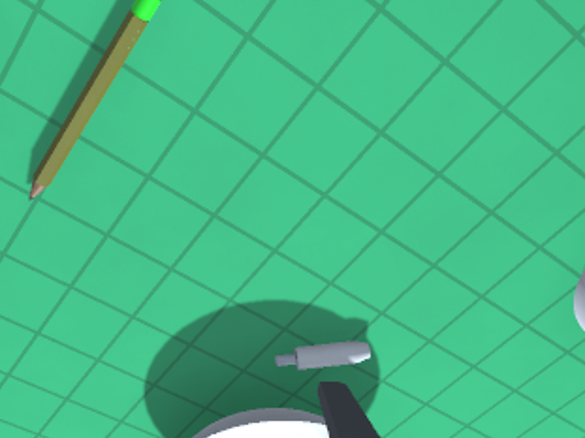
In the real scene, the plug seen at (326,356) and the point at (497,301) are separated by 4 inches, point to point.
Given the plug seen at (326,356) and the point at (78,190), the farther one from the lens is the plug seen at (326,356).
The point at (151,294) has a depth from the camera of 11 inches.
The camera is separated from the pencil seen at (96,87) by 8 inches.
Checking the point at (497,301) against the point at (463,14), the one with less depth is the point at (463,14).
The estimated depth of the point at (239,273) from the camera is 11 inches.
